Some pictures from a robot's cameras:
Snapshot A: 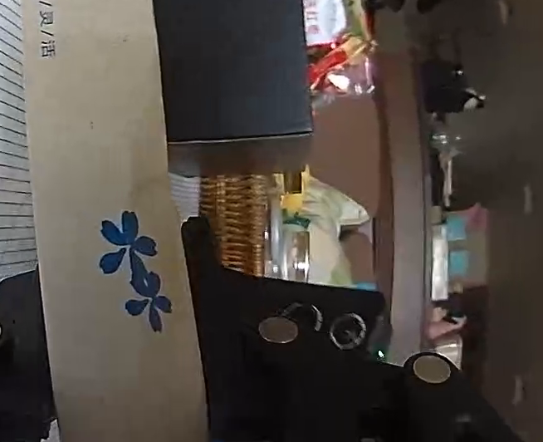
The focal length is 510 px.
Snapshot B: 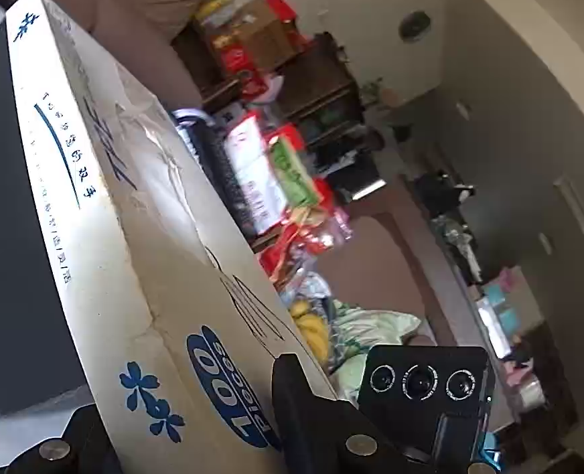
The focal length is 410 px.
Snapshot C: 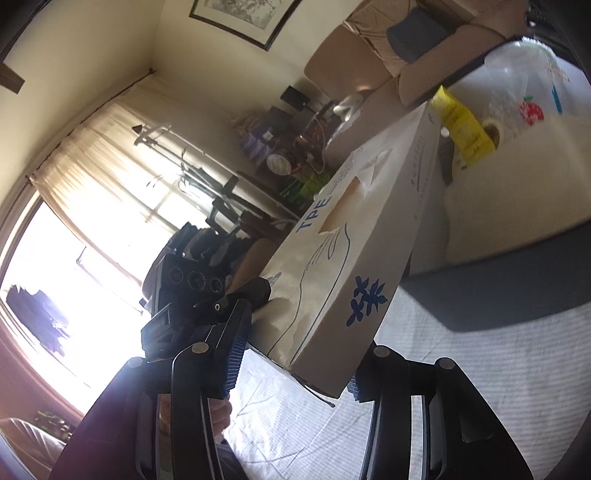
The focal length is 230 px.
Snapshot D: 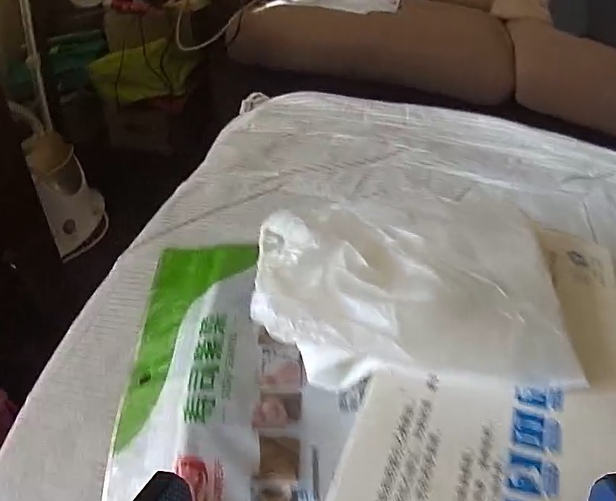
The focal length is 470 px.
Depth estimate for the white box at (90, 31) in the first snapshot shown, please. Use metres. It's roughly 0.08 m from the lens.
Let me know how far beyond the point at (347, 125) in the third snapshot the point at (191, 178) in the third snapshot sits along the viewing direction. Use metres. About 0.36 m further away.
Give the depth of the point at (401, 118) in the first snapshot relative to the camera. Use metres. I'd say 2.20 m.
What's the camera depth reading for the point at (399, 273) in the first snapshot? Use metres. Approximately 2.24 m.
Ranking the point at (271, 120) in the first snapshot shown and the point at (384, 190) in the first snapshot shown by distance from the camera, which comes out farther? I'd go with the point at (384, 190) in the first snapshot shown.
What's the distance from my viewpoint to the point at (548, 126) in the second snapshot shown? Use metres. The point at (548, 126) in the second snapshot shown sits about 2.58 m away.
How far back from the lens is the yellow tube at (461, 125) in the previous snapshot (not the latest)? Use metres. Its depth is about 0.23 m.
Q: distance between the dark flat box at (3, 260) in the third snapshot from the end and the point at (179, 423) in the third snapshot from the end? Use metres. Around 0.20 m.
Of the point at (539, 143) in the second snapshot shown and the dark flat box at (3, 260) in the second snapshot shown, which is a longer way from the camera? The point at (539, 143) in the second snapshot shown is more distant.
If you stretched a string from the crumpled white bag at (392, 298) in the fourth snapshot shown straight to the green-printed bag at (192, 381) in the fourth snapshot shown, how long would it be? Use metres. Close to 0.10 m.
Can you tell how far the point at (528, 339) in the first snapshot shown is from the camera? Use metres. Its depth is about 3.77 m.
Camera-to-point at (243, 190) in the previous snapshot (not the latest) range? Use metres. I'd estimate 1.69 m.
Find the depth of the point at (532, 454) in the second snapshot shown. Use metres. Somewhere near 3.43 m.
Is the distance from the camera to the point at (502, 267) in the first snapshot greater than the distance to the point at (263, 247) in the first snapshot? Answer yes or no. yes
